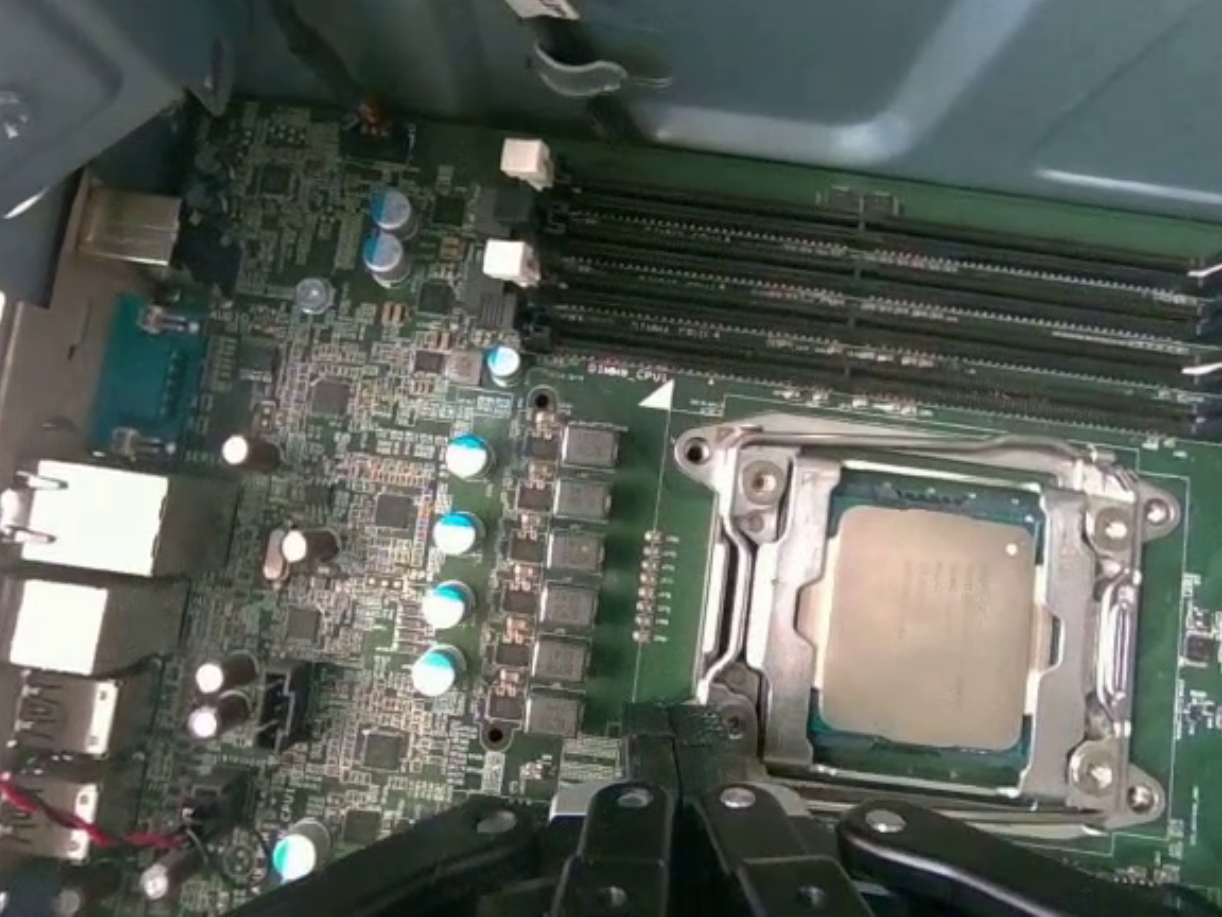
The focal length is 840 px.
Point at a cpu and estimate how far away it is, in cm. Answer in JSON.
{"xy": [928, 620], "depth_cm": 16.0}
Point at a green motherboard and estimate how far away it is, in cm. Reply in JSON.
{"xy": [344, 431], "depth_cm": 17.2}
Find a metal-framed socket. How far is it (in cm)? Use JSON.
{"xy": [758, 599], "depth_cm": 16.3}
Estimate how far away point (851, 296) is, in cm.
17.4
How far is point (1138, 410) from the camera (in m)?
0.171
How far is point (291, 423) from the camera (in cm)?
17.2
